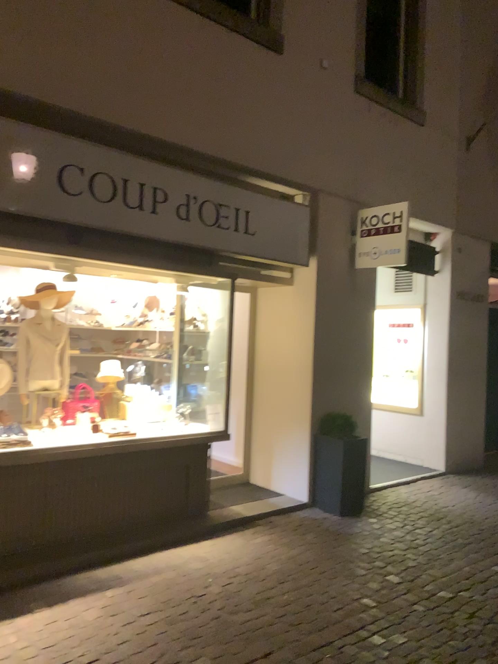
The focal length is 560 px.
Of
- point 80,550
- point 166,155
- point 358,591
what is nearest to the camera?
point 358,591

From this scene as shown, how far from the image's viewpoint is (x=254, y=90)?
4809 millimetres

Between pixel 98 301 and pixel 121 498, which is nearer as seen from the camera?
pixel 121 498

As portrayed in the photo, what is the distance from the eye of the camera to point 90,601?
3346 millimetres

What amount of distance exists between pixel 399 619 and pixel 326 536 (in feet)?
4.12

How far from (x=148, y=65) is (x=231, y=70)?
81cm

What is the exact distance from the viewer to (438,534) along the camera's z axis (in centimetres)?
470

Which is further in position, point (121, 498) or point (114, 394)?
point (114, 394)

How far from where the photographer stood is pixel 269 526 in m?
4.68

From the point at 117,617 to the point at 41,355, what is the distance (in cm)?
213

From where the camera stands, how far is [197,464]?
4781mm

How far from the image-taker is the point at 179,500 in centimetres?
480

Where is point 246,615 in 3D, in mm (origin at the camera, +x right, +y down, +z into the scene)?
(-9, 1718, 3289)

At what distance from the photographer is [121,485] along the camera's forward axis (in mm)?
4422

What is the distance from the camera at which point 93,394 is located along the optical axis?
15.8 feet

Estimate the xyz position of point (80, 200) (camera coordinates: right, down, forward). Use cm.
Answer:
(-117, -87, 388)

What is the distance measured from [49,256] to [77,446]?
1.34 metres

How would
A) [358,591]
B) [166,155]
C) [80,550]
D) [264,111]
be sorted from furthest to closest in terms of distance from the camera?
1. [264,111]
2. [166,155]
3. [80,550]
4. [358,591]

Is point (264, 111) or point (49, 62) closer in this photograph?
point (49, 62)

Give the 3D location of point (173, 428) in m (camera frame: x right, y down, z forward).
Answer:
(-0.61, 0.85, 4.57)

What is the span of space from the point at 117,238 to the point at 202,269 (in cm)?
88

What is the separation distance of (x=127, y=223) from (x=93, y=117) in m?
0.77

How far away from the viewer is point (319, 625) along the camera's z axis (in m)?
3.23
